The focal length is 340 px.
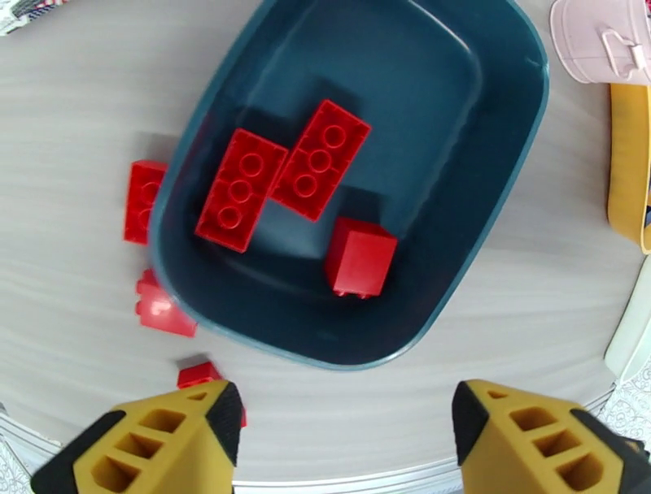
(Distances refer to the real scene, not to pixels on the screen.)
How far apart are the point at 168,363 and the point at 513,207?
1.029ft

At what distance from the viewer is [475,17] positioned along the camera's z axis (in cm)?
16.6

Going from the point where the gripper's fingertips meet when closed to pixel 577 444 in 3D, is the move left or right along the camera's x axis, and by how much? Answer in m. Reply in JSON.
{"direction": "right", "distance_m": 0.049}

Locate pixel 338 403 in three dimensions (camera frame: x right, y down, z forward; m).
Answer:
(0.002, 0.147, 0.283)

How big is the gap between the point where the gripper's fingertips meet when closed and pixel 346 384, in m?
0.202

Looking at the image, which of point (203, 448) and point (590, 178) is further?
point (590, 178)

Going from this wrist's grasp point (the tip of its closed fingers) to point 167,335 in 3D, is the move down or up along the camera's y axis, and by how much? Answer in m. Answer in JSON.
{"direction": "down", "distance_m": 0.022}

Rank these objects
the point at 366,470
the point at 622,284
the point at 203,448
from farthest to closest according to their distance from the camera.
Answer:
the point at 622,284
the point at 366,470
the point at 203,448

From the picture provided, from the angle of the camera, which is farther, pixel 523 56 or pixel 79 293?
pixel 79 293

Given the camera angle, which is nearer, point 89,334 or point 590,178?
point 89,334

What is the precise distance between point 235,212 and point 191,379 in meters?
0.135

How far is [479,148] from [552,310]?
242mm

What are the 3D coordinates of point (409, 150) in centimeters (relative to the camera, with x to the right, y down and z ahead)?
(5.1, -6.1, 22.5)

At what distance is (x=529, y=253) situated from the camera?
287 millimetres

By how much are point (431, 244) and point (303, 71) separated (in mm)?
137

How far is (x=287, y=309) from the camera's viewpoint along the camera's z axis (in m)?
0.218

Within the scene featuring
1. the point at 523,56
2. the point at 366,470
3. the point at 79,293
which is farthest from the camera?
the point at 366,470

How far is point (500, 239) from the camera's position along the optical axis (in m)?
0.272

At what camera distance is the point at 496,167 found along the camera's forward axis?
7.48 inches

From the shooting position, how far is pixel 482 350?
311 millimetres

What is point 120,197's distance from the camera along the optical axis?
187mm

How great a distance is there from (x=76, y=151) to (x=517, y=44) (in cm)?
29.2

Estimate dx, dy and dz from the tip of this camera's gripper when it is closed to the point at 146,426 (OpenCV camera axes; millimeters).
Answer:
(-46, -6, -31)

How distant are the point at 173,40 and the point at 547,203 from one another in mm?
333

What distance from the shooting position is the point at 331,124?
0.185m

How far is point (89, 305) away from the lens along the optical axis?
200 mm

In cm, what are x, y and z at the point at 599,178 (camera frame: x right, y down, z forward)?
(29.8, -7.0, 29.0)
